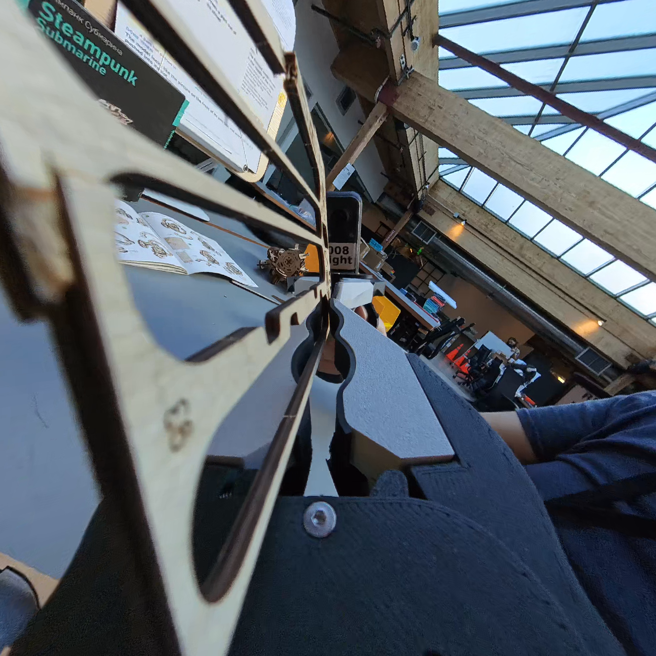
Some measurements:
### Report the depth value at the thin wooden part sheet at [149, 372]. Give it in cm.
Roughly 3.7 centimeters

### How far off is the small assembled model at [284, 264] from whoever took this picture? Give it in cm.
Roughly 57.3 centimeters

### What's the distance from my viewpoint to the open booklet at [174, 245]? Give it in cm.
Roughly 39.0 centimeters

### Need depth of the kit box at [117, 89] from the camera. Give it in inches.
Roughly 12.6 inches

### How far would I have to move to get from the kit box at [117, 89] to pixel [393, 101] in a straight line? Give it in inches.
Roughly 214.4 inches

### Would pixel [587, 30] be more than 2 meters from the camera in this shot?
Yes

